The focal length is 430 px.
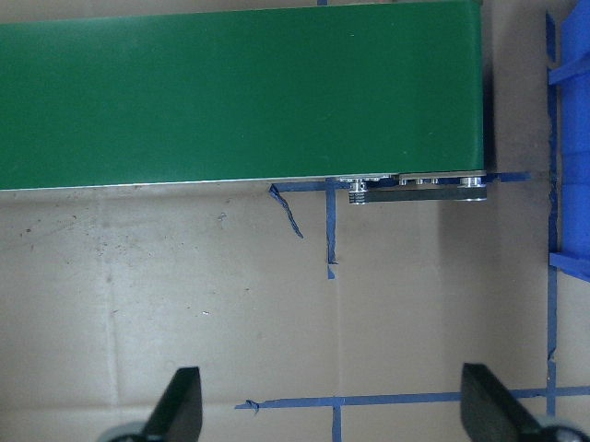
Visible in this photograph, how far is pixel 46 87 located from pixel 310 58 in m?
0.24

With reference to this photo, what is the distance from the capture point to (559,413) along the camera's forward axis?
1.577 feet

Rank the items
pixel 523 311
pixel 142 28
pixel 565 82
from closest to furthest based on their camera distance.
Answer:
1. pixel 142 28
2. pixel 565 82
3. pixel 523 311

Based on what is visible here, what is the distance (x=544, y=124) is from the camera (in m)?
0.46

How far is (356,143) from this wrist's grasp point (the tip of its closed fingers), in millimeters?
269

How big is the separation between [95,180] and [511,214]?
42.5cm

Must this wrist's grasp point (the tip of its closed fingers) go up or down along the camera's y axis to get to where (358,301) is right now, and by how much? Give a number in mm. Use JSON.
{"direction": "down", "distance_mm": 31}

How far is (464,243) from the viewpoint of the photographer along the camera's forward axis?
0.47 metres

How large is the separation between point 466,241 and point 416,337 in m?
0.12

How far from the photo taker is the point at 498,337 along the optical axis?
0.47 metres

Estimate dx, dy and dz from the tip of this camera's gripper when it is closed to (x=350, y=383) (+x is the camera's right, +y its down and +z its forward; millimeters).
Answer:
(48, 124, 320)

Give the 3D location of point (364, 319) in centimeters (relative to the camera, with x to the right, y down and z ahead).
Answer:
(7.5, 11.0, 47.5)

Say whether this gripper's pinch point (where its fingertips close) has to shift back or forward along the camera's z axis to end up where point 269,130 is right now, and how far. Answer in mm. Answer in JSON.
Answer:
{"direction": "forward", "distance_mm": 233}

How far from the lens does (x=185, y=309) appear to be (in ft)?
1.56

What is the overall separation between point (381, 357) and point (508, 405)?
14.88 inches

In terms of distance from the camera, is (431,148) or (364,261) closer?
(431,148)

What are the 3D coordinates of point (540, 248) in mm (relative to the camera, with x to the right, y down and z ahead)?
(265, 30, 466)

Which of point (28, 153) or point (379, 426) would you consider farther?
point (379, 426)

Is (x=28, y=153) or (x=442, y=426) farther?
(x=442, y=426)

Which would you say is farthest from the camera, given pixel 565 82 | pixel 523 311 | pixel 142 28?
pixel 523 311

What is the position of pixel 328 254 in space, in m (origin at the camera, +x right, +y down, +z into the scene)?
(0.035, 0.037, 0.470)

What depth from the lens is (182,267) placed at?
18.59 inches

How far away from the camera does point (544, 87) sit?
0.45 meters

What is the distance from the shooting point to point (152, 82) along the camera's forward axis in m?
0.39

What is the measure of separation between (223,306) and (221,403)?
112mm

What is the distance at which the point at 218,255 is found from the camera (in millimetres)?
471

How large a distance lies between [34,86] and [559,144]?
20.72 inches
